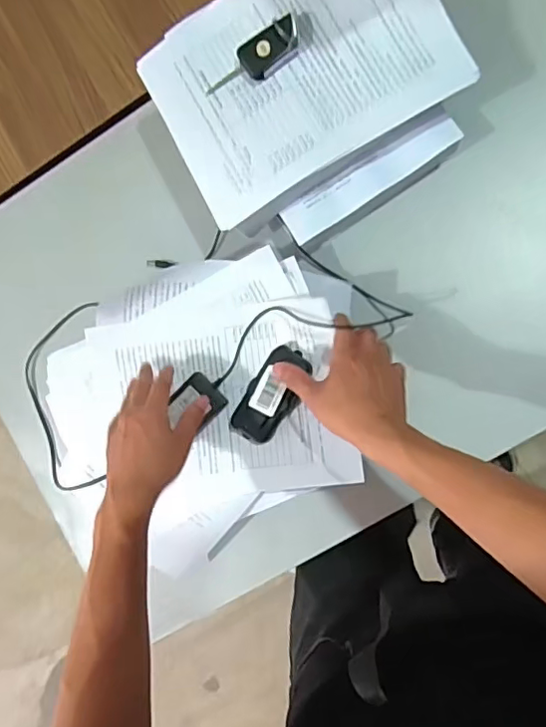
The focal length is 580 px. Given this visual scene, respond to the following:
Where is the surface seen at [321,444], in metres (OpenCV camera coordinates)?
(0.053, 0.088, 0.627)

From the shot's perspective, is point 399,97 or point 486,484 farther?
point 399,97

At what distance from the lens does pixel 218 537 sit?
0.681m

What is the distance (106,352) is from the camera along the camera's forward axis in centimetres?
66.0

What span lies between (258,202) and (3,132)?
396 millimetres

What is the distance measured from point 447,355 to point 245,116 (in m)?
0.348

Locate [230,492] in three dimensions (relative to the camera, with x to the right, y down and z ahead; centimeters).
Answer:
(-4.7, 14.4, 64.1)

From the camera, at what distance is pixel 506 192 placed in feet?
2.191

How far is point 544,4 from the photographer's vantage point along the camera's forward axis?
652 millimetres

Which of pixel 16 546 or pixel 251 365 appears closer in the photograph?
pixel 251 365

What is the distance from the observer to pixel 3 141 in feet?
2.478

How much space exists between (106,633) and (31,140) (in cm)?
61.7

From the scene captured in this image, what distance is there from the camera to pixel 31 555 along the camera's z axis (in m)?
1.533

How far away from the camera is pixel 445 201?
675mm

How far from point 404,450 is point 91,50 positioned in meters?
0.642

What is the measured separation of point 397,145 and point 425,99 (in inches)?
2.41

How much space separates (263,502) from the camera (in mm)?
656

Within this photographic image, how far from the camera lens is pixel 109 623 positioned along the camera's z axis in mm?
439

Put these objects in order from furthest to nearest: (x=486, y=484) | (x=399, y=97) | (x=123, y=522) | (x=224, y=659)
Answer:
(x=224, y=659) → (x=399, y=97) → (x=123, y=522) → (x=486, y=484)

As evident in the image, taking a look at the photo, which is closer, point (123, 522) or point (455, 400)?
point (123, 522)

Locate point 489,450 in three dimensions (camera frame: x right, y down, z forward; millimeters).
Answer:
(250, 101, 664)

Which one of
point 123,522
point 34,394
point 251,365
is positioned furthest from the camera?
point 34,394

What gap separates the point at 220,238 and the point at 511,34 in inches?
16.04
